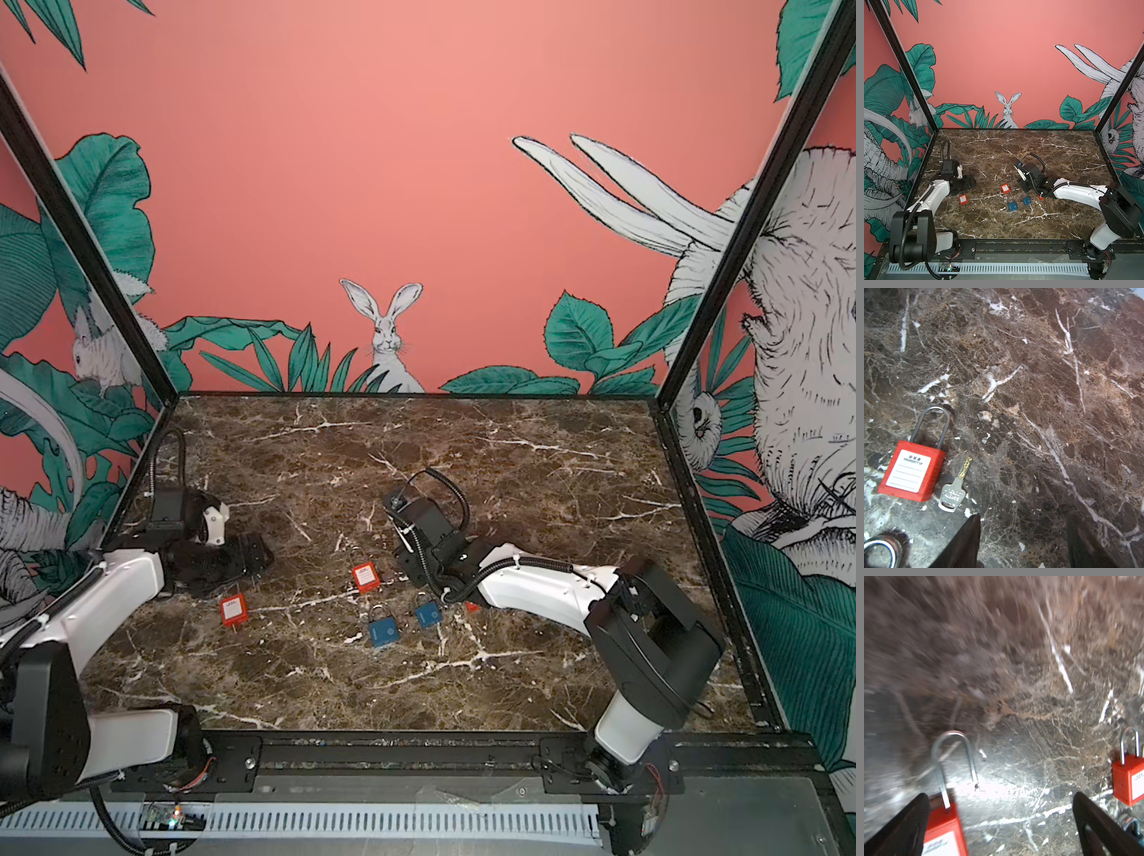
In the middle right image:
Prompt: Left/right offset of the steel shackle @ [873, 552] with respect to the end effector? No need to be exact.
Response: 13 cm left.

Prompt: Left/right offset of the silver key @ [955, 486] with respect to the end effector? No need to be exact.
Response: 7 cm left.

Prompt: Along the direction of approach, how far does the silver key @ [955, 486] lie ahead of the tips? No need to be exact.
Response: 6 cm.

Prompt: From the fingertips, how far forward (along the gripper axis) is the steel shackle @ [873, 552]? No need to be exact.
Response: 2 cm.

